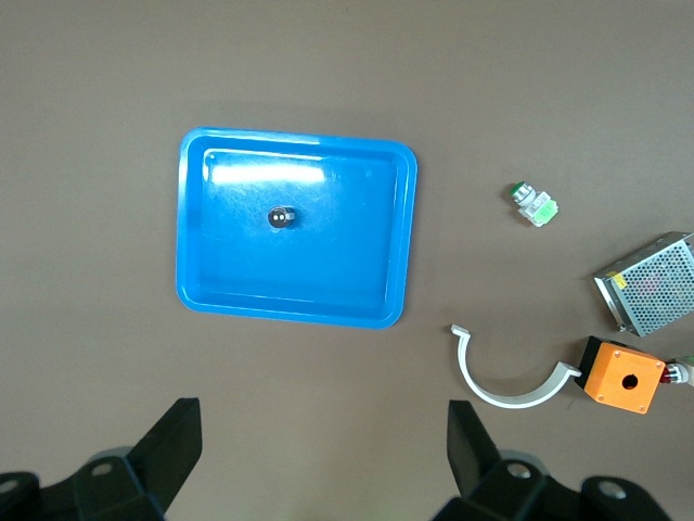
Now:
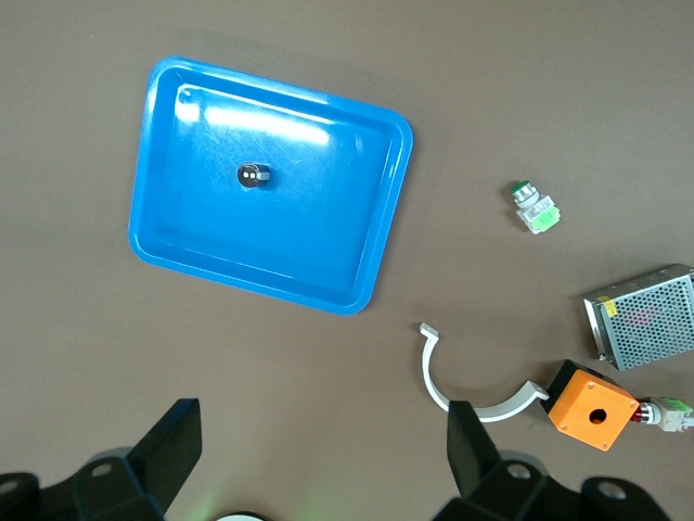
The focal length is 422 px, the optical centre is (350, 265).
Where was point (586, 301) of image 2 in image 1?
[596, 279]
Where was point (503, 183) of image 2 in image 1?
[502, 188]
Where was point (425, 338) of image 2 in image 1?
[458, 337]
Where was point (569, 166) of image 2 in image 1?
[557, 163]
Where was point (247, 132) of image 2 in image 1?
[270, 181]
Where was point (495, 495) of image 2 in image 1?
on the gripper
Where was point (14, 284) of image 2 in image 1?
[77, 352]
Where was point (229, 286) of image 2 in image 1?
[272, 320]
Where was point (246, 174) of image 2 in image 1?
[276, 216]
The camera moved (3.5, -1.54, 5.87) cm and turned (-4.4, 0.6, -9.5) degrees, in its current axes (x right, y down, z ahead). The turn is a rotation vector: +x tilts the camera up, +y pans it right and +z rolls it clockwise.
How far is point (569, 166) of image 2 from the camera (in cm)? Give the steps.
Same point in image 1: (557, 163)
Lens distortion: small
With the camera's turn undone = (557, 163) rotated by (4.4, -0.6, 9.5) degrees = (572, 165)
Disparity in x = 572 - 569 = 3 px, too small to triangulate
Depth by eye ≈ 52.4 cm
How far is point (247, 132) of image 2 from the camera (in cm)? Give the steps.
Same point in image 1: (270, 181)
Lens distortion: small
With the camera's turn undone = (270, 181) rotated by (4.4, -0.6, 9.5) degrees = (282, 134)
Disparity in x = 282 - 247 = 35 px
Pixels from centre = 282 - 350 = -68 px
Depth = (focal length * move right - pixels from centre * move ahead) / disparity = (422 * 3.5 - (-68) * 5.87) / 35 = (1477 - (-399.16)) / 35 = 1876.16 / 35 = 53.6 cm
